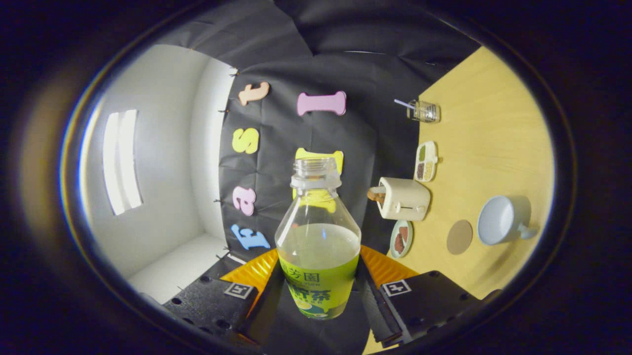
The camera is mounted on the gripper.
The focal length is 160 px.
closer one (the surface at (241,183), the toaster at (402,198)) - The toaster at (402,198).
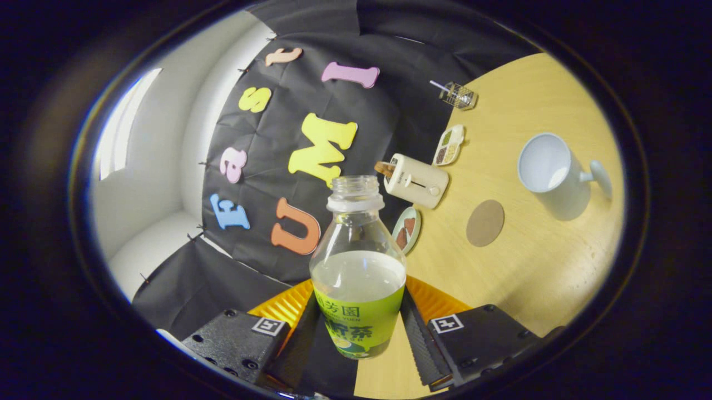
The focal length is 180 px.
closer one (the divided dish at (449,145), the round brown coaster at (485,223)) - The round brown coaster.
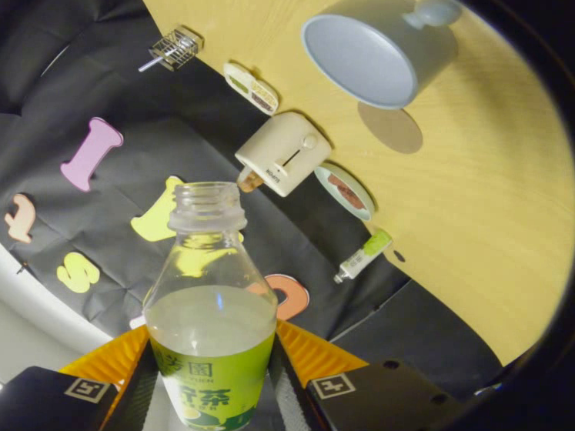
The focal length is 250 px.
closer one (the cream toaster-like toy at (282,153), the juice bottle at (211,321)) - The juice bottle.
